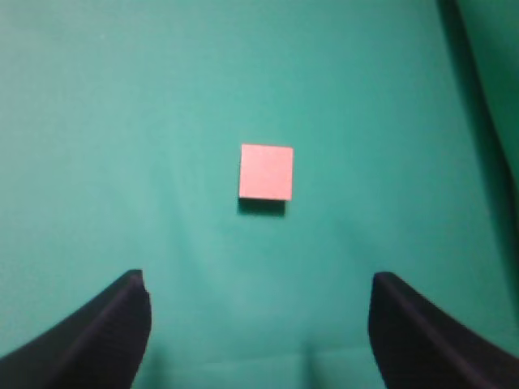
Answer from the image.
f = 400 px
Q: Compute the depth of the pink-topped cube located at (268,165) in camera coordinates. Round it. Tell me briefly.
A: In this image, the depth of the pink-topped cube located at (268,165) is roughly 0.24 m.
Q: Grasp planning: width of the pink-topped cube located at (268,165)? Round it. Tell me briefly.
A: The real-world width of the pink-topped cube located at (268,165) is close to 0.03 m.
